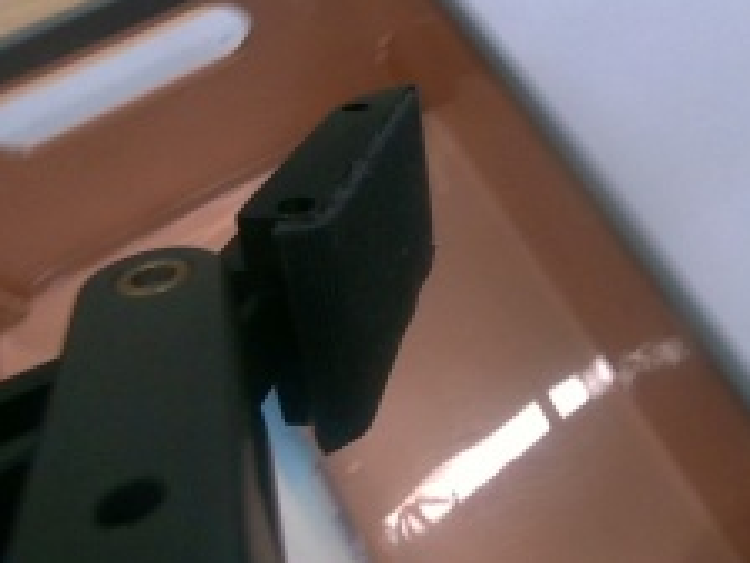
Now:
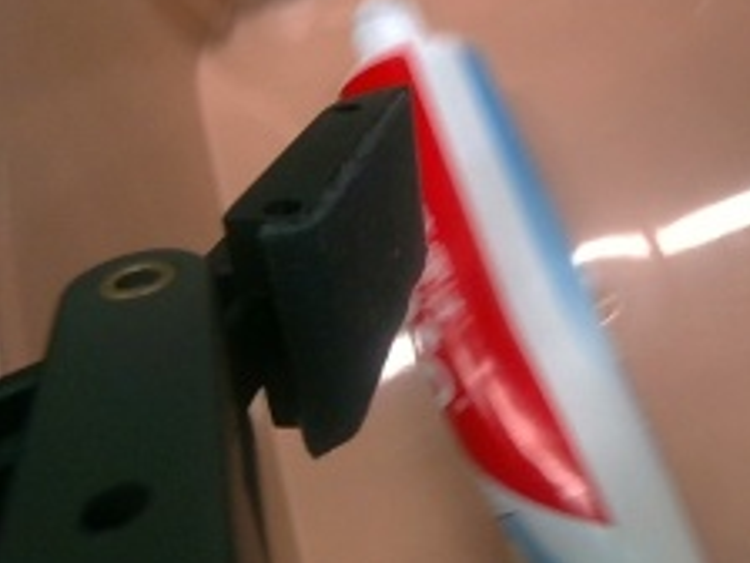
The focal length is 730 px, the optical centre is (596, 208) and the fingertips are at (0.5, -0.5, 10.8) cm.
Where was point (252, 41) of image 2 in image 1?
[47, 314]
